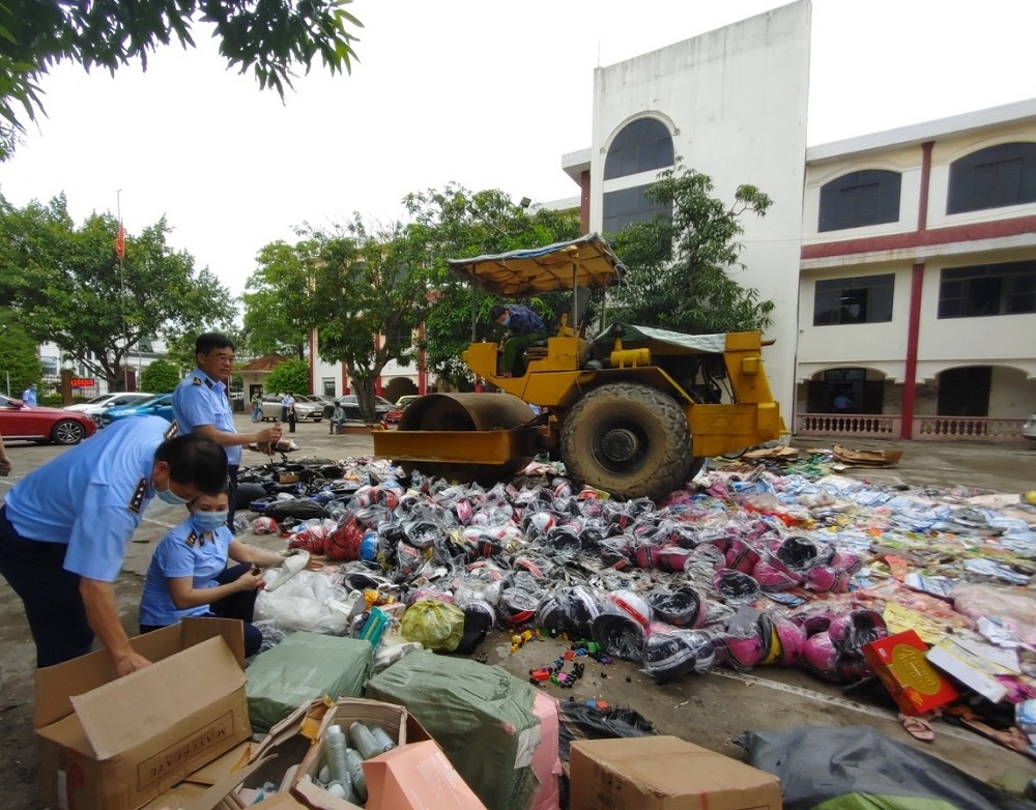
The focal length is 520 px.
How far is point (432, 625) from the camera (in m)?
2.467
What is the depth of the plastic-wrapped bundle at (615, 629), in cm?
251.0
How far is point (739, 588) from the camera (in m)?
3.010
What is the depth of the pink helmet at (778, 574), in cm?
308.2
